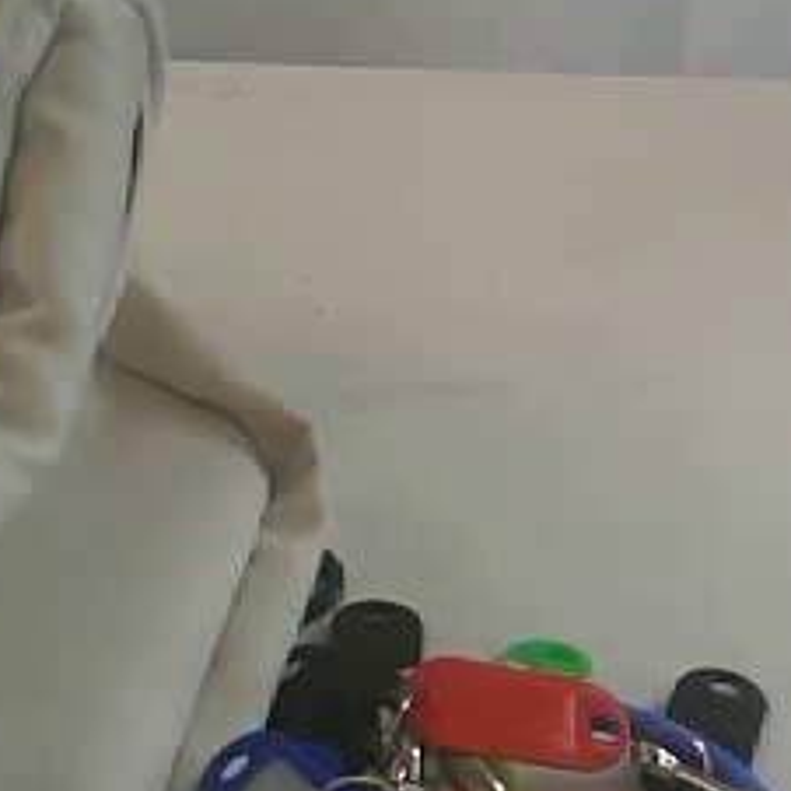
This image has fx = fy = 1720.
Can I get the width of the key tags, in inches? 0.8 inches wide.
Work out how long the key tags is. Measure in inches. It's about 1.8 inches long.
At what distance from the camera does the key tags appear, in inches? It's 13.7 inches away.
